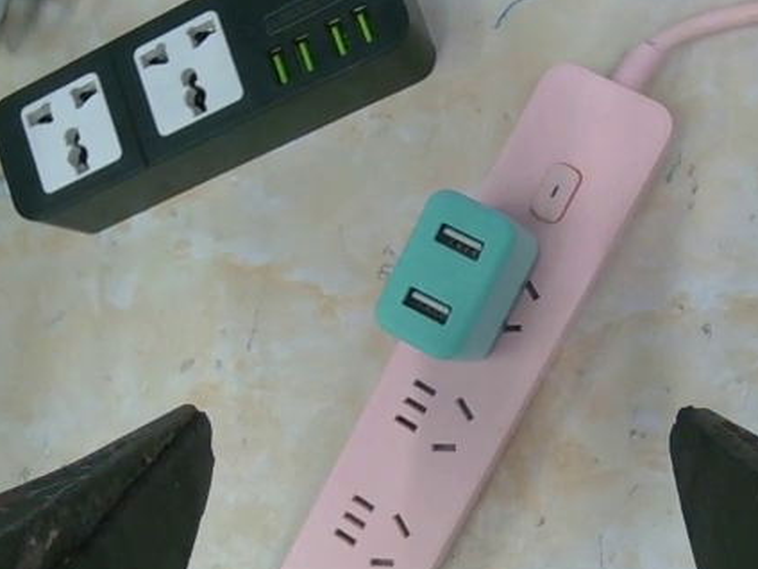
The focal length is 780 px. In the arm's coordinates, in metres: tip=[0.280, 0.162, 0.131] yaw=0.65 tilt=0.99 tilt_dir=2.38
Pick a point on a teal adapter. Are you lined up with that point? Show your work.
Teal adapter: pixel (463, 265)
Spot straight below the gripper: (518, 411)
Offset right in the image ≈ -0.007 m
Offset up in the image ≈ 0.038 m
Image right, in the arm's axes = (cos(yaw), sin(yaw)) = (cos(0.65), sin(0.65)) = (0.796, 0.605)
Image up, in the arm's axes = (-sin(yaw), cos(yaw)) = (-0.605, 0.796)
Move = offset right × image right + offset up × image up = -0.007 × (0.796, 0.605) + 0.038 × (-0.605, 0.796) = (-0.029, 0.026) m
New position = tip + move = (0.280, 0.162) + (-0.029, 0.026) = (0.251, 0.188) m
Distance to move = √((-0.029)² + 0.026²) = 0.039 m
Lined up (within 0.02 m)? 0.039 ≥ 0.02, so no
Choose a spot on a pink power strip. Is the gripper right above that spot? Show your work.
Pink power strip: pixel (442, 412)
Spot straight below the gripper: (518, 411)
Offset right in the image ≈ -0.024 m
Offset up in the image ≈ 0.000 m
Image right, in the arm's axes = (cos(yaw), sin(yaw)) = (cos(0.65), sin(0.65)) = (0.796, 0.605)
Image up, in the arm's axes = (-sin(yaw), cos(yaw)) = (-0.605, 0.796)
Move = offset right × image right + offset up × image up = -0.024 × (0.796, 0.605) + 0.000 × (-0.605, 0.796) = (-0.019, -0.015) m
New position = tip + move = (0.280, 0.162) + (-0.019, -0.015) = (0.261, 0.147) m
Distance to move = √((-0.019)² + (-0.015)²) = 0.024 m
Lined up (within 0.02 m)? 0.024 ≥ 0.02, so no
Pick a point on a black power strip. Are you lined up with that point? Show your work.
Black power strip: pixel (301, 42)
Spot straight below the gripper: (518, 411)
Offset right in the image ≈ -0.071 m
Offset up in the image ≈ 0.121 m
Image right, in the arm's axes = (cos(yaw), sin(yaw)) = (cos(0.65), sin(0.65)) = (0.796, 0.605)
Image up, in the arm's axes = (-sin(yaw), cos(yaw)) = (-0.605, 0.796)
Move = offset right × image right + offset up × image up = -0.071 × (0.796, 0.605) + 0.121 × (-0.605, 0.796) = (-0.130, 0.053) m
New position = tip + move = (0.280, 0.162) + (-0.130, 0.053) = (0.150, 0.215) m
Distance to move = √((-0.130)² + 0.053²) = 0.140 m
Lined up (within 0.02 m)? 0.140 ≥ 0.02, so no
